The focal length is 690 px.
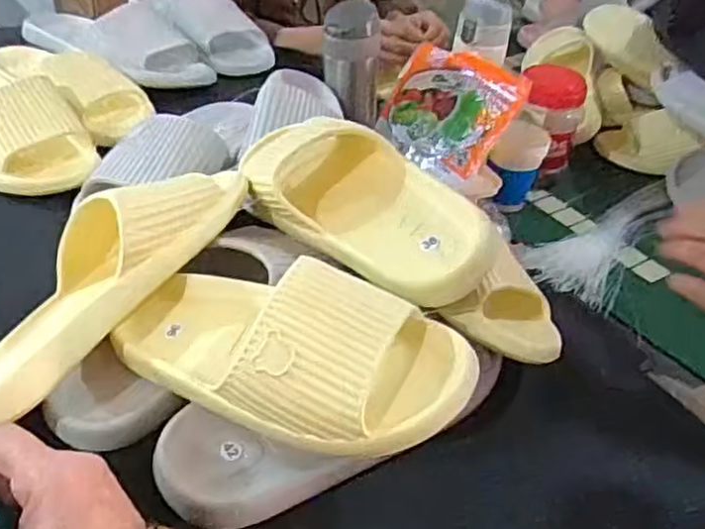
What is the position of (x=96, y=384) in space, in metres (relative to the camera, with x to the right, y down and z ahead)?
(-0.167, 0.079, 0.449)

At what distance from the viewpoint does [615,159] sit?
1026 millimetres

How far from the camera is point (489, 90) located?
30.64 inches

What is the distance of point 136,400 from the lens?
0.437 metres

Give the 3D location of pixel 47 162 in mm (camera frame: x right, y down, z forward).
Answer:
(-298, -99, 669)

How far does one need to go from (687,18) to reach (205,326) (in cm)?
83.8

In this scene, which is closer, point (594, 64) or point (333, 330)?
point (333, 330)

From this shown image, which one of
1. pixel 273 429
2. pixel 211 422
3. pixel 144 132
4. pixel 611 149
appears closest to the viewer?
pixel 273 429

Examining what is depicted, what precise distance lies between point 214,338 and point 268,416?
0.088 m

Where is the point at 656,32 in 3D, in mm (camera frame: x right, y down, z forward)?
(444, -339, 1028)

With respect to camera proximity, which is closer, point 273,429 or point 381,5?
point 273,429

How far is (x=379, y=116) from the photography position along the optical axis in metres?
0.858

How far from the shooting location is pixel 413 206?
49.6 cm

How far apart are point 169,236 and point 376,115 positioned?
45.5cm

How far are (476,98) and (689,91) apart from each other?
356mm

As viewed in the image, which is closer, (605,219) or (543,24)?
(605,219)

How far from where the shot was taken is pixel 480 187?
815 mm

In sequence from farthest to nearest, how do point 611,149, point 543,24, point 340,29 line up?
point 543,24, point 611,149, point 340,29

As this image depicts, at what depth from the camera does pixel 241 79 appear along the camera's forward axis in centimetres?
90.5

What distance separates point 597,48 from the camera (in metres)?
1.076

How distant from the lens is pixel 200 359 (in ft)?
1.414

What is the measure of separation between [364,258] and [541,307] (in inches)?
5.41

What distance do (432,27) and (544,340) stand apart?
2.566 ft
